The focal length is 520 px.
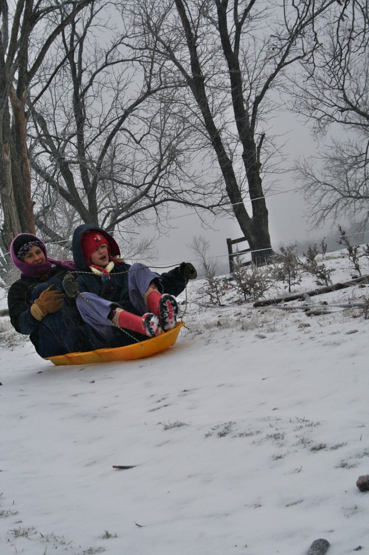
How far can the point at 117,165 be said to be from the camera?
13492 millimetres

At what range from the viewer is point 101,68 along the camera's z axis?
46.5 feet

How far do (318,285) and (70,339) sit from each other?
3.31 meters

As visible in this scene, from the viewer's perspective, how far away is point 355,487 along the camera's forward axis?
62.2 inches

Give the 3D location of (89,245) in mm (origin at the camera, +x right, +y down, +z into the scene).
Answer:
(-943, -319, 5188)

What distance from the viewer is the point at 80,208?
545 inches

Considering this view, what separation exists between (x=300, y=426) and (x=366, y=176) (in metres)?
14.7

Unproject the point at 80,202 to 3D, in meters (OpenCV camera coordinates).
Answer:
(-2.77, -1.99, 13.98)

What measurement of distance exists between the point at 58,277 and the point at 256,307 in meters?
2.28

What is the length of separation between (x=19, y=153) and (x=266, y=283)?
17.9 feet

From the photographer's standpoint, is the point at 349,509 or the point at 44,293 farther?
the point at 44,293

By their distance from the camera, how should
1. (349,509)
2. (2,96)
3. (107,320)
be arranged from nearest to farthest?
(349,509)
(107,320)
(2,96)

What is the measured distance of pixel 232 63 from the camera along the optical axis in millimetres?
13125

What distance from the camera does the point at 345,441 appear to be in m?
1.92

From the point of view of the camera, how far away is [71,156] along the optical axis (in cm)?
1227

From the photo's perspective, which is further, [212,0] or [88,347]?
[212,0]

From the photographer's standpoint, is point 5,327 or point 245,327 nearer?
point 245,327

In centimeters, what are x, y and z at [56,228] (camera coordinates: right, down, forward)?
(-350, -132, 1429)

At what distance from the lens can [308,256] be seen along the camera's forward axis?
7.92 metres

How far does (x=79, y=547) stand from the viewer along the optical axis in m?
1.55

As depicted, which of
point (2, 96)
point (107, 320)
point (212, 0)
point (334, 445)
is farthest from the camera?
point (212, 0)

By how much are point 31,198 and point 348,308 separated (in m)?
6.80

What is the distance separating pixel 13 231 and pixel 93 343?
15.7 feet
